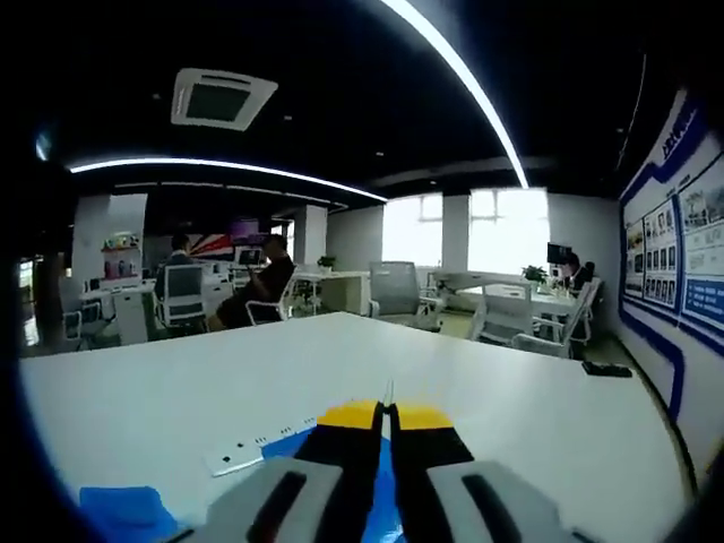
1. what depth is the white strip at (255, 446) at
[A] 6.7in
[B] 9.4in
B
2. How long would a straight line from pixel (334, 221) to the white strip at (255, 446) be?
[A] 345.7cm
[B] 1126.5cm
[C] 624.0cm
C
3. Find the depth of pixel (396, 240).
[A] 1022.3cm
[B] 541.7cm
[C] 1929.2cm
B
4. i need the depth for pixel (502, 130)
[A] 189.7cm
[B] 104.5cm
A
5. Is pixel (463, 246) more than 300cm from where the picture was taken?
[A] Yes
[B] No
A
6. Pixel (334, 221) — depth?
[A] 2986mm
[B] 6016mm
B
